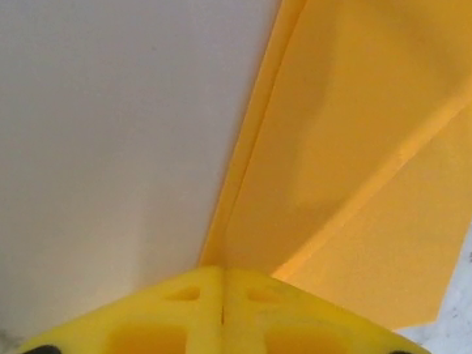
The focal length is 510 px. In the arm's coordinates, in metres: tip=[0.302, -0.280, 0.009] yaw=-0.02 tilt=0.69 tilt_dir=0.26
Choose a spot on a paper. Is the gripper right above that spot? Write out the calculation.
Paper: at (416, 48)
Where the gripper would land: (223, 295)
Gap right in the picture ≈ 0.049 m
Gap up in the picture ≈ 0.042 m
Picture right, in the arm's axes = (cos(yaw), sin(yaw)) = (cos(-0.02), sin(-0.02)) = (1.000, -0.020)
Picture up, in the arm's axes = (-sin(yaw), cos(yaw)) = (0.020, 1.000)
Move = gap right × picture right + gap up × picture up = 0.049 × (1.000, -0.020) + 0.042 × (0.020, 1.000) = (0.050, 0.041) m
Goal = tip + move = (0.302, -0.280) + (0.050, 0.041) = (0.352, -0.239) m
Distance to move = √(0.050² + 0.041²) = 0.065 m
Lined up (within 0.02 m)? 0.065 ≥ 0.02, so no
